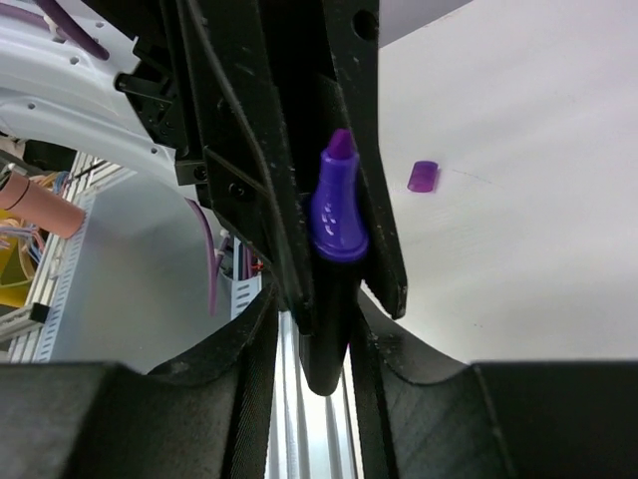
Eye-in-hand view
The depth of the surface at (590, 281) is 299mm.
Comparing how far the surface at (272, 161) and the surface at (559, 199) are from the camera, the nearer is the surface at (272, 161).
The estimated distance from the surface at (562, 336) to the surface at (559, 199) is 123mm.
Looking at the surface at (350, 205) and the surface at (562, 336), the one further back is the surface at (562, 336).
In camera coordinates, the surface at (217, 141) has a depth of 130mm.
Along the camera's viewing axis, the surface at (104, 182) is 762mm out.
